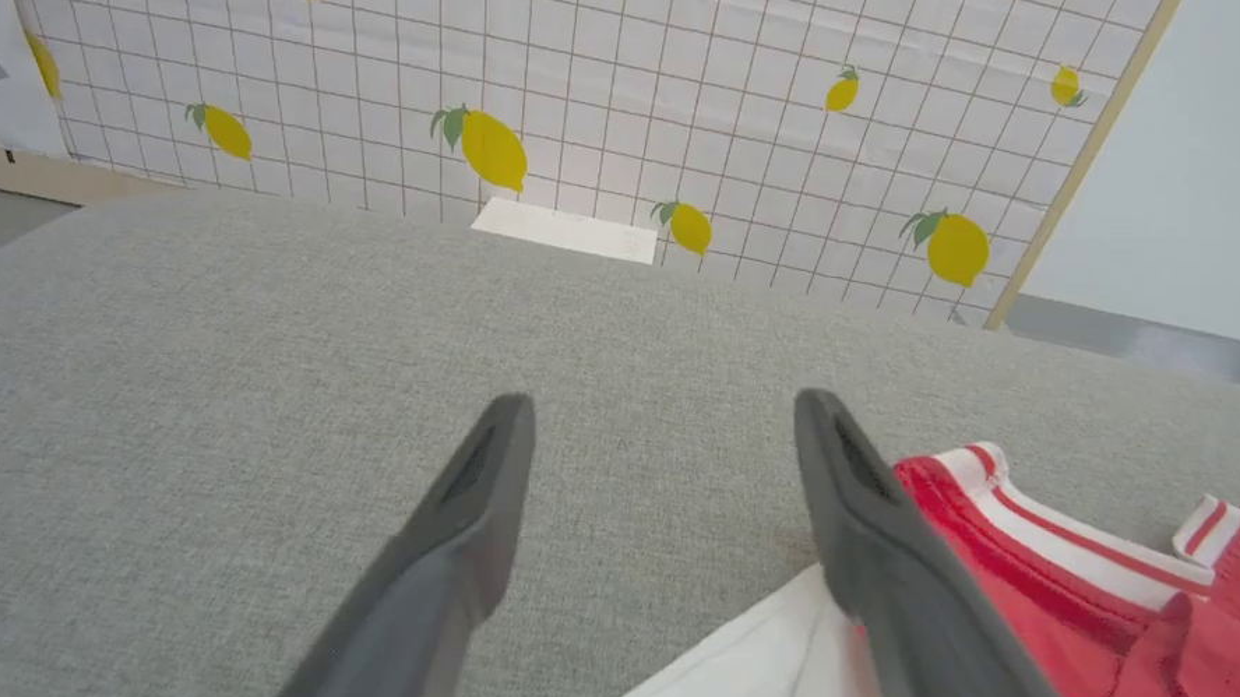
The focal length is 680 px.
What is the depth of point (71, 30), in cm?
78.7
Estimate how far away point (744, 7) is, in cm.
71.5
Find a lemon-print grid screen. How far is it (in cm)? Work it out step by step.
Pixel: (585, 71)
Opposite edges: (57, 107), (1122, 107)
Size in pixels = 1122 - 57 = 1065 px
Physical size ~ 128.7 cm
Distance = focal length * physical size / size in pixels = 680 * 128.7 / 1065 = 82.2 cm
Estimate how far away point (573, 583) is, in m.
0.190
